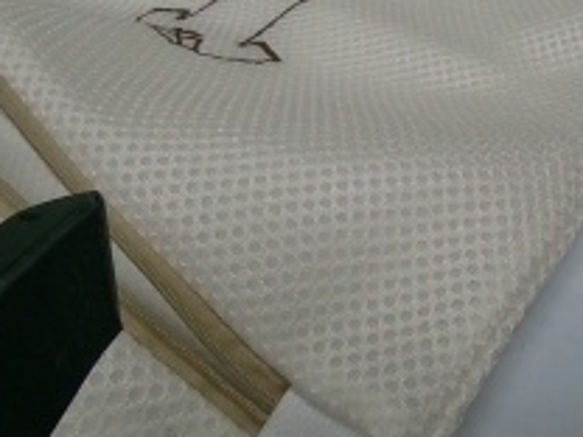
Find the distance between the spot at pixel (441,303) and the camera. (Unit: centimetres) Answer in a sentence.
In camera coordinates, the spot at pixel (441,303) has a depth of 14.1 cm.
How far off is the spot at pixel (497,21) from whoever took this picture? (Unit: centimetres) Answer in a sentence.
The spot at pixel (497,21) appears at a camera distance of 22.7 cm.
whether the spot at pixel (447,205) is farther from the viewer than the spot at pixel (514,96)
Yes or no?
No
Need depth of the spot at pixel (29,119) from the camera. (Unit: centimetres) Answer in a sentence.
The spot at pixel (29,119) is at a depth of 17.3 cm.
